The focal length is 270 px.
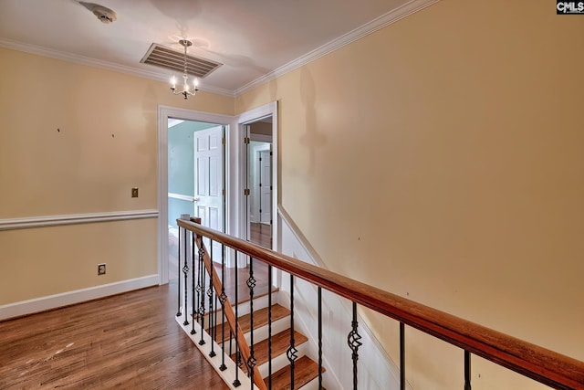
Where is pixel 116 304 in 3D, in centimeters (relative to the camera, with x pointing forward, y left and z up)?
(272, 176, -110)

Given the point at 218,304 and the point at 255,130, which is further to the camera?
the point at 255,130

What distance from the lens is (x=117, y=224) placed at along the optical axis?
9.71 feet

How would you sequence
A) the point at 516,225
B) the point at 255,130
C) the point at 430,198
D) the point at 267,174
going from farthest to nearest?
the point at 267,174 > the point at 255,130 > the point at 430,198 > the point at 516,225

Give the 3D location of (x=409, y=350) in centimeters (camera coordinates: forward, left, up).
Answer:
(203, -88, -116)

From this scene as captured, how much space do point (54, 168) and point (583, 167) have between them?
3906 millimetres

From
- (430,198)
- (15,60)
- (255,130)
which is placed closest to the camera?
(430,198)

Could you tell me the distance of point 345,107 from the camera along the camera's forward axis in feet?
7.81

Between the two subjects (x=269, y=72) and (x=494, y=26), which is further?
(x=269, y=72)

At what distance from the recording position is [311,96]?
2695 millimetres

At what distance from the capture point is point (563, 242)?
1.37 m

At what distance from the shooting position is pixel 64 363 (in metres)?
1.86

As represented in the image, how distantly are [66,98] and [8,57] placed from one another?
1.53ft

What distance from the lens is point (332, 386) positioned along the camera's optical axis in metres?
2.53

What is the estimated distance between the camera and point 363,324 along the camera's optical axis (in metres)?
2.29

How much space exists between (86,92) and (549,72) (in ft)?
12.1

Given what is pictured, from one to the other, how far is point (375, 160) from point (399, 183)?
10.7 inches

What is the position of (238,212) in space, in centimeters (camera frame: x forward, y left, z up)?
(376, 74, -24)

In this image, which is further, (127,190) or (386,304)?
(127,190)

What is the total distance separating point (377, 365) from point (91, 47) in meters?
3.73

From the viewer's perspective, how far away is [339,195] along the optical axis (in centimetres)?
245

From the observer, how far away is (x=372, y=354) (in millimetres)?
2229

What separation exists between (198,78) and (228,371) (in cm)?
297
